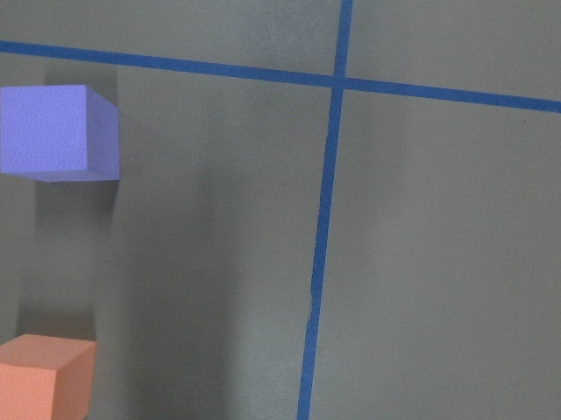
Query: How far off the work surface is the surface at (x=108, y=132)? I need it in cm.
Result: 2.1 cm
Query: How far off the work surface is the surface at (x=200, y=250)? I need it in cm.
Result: 0.0 cm
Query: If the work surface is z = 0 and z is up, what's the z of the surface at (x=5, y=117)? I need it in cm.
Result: 5.8 cm
